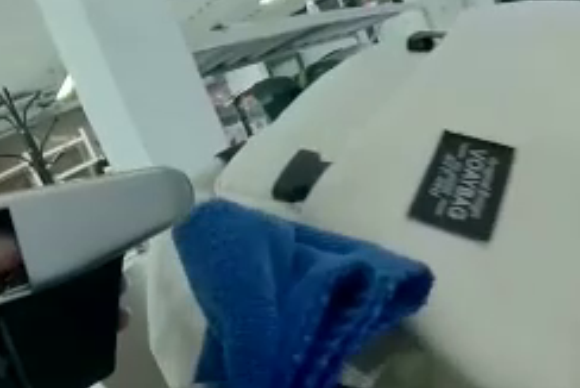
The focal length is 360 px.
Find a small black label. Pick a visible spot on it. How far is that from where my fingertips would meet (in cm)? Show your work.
Where the fingertips would meet: at (253, 371), depth ≈ 10.7 cm
Small black label: at (464, 182), depth ≈ 12.2 cm
Forward = object depth − fingertip depth = 12.2 − 10.7 = 1.5 cm
Right of the fingertips ≈ 7.6 cm
Down from the fingertips ≈ -6.1 cm
Distance = √(forward² + right² + down²) = √(1.5² + 7.6² + (-6.1)²) = 9.9 cm
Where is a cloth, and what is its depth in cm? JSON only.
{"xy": [279, 308], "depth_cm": 9.6}
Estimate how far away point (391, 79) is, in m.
0.23
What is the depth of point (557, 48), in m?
0.15
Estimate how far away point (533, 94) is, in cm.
13.6
